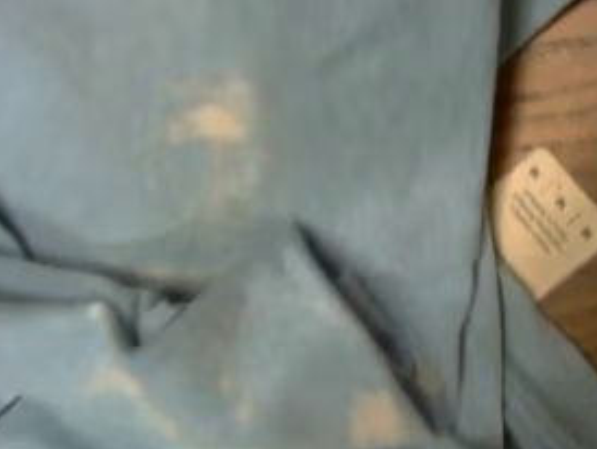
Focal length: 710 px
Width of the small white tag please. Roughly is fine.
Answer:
2cm
